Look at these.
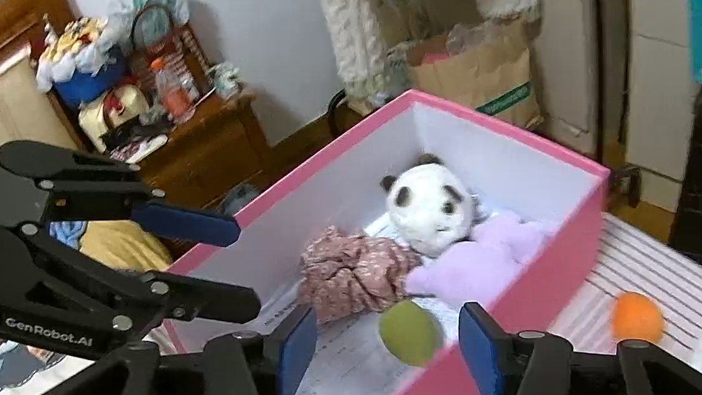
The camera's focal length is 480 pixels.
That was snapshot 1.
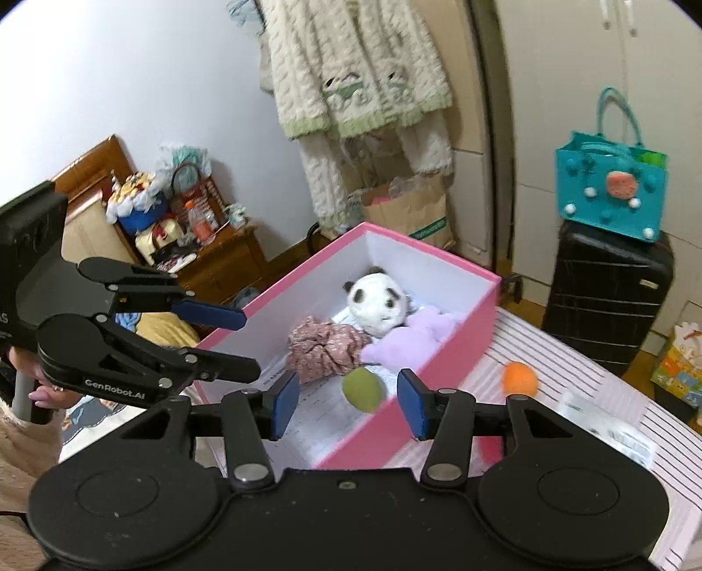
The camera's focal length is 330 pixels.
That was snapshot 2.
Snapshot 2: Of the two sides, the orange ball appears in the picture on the right.
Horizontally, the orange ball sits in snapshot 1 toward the right.
